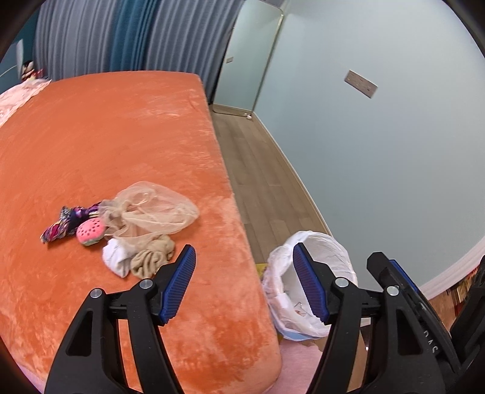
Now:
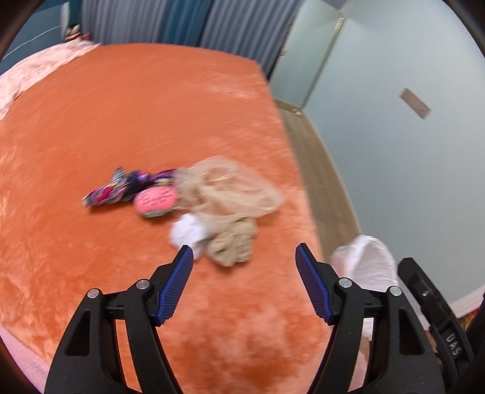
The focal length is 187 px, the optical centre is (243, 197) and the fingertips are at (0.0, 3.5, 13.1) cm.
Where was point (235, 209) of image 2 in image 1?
[152, 229]
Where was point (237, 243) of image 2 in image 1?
[152, 259]
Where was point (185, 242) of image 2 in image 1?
[111, 262]
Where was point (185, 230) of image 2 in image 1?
[111, 253]
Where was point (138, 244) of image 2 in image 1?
[83, 269]
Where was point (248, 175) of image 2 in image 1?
[167, 195]
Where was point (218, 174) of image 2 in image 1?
[140, 199]
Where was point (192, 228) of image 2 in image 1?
[115, 251]
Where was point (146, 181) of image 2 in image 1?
[83, 215]
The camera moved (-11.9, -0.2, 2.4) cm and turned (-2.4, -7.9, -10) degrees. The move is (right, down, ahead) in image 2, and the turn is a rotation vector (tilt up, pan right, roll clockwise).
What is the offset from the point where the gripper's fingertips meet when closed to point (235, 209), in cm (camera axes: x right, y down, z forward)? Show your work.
In image 1: (152, 229)
Lens distortion: too large to triangulate
Depth ≈ 30.2 cm
Right of the camera ≈ -1.1 cm
Down from the camera ≈ 1.9 cm
From the fingertips = (right, down, depth) - fingertips = (-1.1, 1.9, 30.2) - (0.0, 3.5, 13.1) = (-1.1, -1.6, 17.1) cm
Would the fingertips close on that exact spot? no
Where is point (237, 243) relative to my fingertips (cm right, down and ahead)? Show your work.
In image 1: (152, 259)
Lens distortion: too large to triangulate
Depth ≈ 27.2 cm
Right of the camera = (x - centre x) × depth / focal length = (237 - 243) × 27.2 / 187 = -0.9 cm
Down from the camera = (y - centre y) × depth / focal length = (243 - 197) × 27.2 / 187 = 6.7 cm
From the fingertips = (right, down, depth) - fingertips = (-0.9, 6.7, 27.2) - (0.0, 3.5, 13.1) = (-0.9, 3.2, 14.1) cm
Would the fingertips close on that exact spot? no
